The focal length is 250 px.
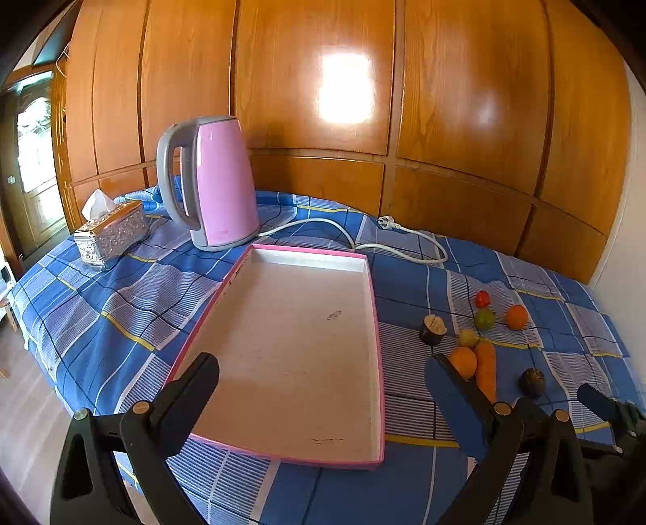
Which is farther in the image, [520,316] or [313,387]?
[520,316]

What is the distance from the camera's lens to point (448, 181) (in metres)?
0.470

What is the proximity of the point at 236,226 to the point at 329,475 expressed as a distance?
401 millimetres

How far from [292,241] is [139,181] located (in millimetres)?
682

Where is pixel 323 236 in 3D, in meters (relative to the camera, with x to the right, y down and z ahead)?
(0.005, -0.086, 0.466)

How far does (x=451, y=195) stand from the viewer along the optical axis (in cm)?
48.4

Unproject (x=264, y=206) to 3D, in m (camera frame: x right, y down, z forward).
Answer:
(-0.139, -0.183, 0.581)

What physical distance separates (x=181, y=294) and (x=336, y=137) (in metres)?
0.439

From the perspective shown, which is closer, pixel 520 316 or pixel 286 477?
pixel 286 477

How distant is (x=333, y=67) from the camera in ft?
1.257

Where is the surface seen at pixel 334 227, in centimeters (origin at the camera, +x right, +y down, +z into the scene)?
(2.9, -11.5, 52.2)

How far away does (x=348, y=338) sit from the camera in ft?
0.917

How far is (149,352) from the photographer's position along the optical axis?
230 millimetres

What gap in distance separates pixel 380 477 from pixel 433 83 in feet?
2.079

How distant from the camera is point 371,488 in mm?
144

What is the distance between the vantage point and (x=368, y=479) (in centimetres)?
15.1

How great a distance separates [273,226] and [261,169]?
17.3 centimetres

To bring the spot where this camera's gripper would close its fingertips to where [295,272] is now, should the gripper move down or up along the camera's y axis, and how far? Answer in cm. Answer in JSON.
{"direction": "up", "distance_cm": 4.8}

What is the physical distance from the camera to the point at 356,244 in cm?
47.1

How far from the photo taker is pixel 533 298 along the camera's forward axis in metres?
0.363

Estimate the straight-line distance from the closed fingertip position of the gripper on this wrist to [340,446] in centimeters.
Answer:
11.4

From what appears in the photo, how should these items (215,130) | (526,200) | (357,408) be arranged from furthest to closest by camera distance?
(526,200)
(215,130)
(357,408)

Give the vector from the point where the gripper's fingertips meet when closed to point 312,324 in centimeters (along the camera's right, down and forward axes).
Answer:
(-0.9, 1.6, 16.4)

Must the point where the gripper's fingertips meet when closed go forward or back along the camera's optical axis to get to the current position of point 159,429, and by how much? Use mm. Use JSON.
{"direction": "back", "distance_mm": 76}

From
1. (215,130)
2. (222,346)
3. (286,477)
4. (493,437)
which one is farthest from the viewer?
(215,130)

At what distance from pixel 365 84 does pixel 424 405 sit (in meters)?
0.567

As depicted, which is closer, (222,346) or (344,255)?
(222,346)
